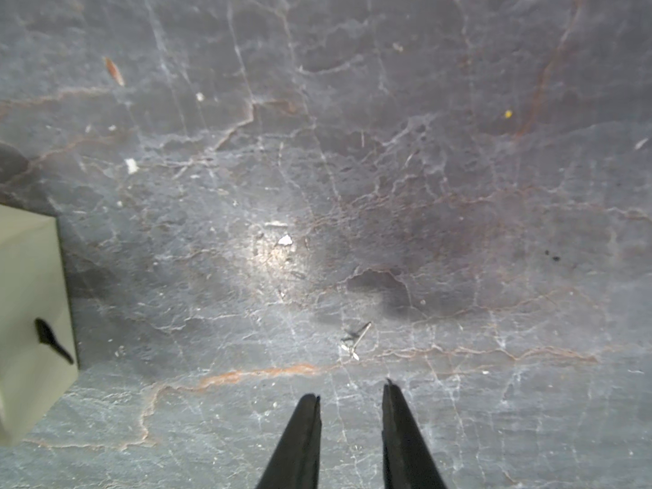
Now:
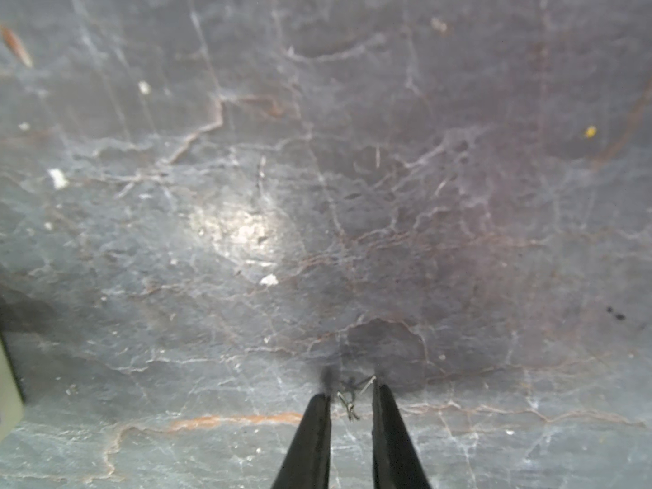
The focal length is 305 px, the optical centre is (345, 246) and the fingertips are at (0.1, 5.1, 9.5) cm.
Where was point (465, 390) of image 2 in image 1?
[444, 333]
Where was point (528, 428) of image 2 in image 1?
[500, 367]
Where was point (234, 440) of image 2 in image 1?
[254, 395]
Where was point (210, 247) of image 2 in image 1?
[240, 215]
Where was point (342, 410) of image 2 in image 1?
[345, 358]
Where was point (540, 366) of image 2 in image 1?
[502, 306]
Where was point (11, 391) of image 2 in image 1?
[73, 350]
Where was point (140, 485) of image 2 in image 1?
[169, 449]
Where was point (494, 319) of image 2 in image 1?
[460, 265]
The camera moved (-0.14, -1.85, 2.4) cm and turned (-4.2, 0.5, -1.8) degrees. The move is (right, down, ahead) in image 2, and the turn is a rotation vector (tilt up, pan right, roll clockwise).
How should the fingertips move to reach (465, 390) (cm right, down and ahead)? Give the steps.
Same point in image 1: (444, 333)
Lens distortion: small
Corrected for the turn = (444, 333) rotated by (4.2, -0.5, 1.8) degrees = (437, 312)
Parallax in y = 312 - 390 = -78 px
Pixels from centre = 312 - 246 = 66 px
Depth = (focal length * move down - pixels from centre * move ahead) / parallax = (305 * (-1.85) - 66 * 2.4) / (-78) = (-564.25 - 158.4) / (-78) = -722.65 / (-78) = 9.3 cm
Right of the camera ~ 3.6 cm
Down from the camera ~ 4.1 cm
From the fingertips = (right, down, depth) - fingertips = (3.6, 4.1, 9.3) - (0.1, 5.1, 9.5) = (3.5, -1.0, -0.2) cm
Would the fingertips close on that exact spot? maybe
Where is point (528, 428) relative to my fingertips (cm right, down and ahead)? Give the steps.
Same point in image 1: (500, 367)
Lens distortion: small
Corrected for the turn = (500, 367) rotated by (4.2, -0.5, 1.8) degrees = (489, 346)
Parallax in y = 346 - 428 = -82 px
Pixels from centre = 346 - 246 = 100 px
Depth = (focal length * move down - pixels from centre * move ahead) / parallax = (305 * (-1.85) - 100 * 2.4) / (-82) = (-564.25 - 240) / (-82) = -804.25 / (-82) = 9.8 cm
Right of the camera ~ 5.9 cm
Down from the camera ~ 5.5 cm
From the fingertips = (right, down, depth) - fingertips = (5.9, 5.5, 9.8) - (0.1, 5.1, 9.5) = (5.8, 0.4, 0.3) cm
Would the fingertips close on that exact spot? no
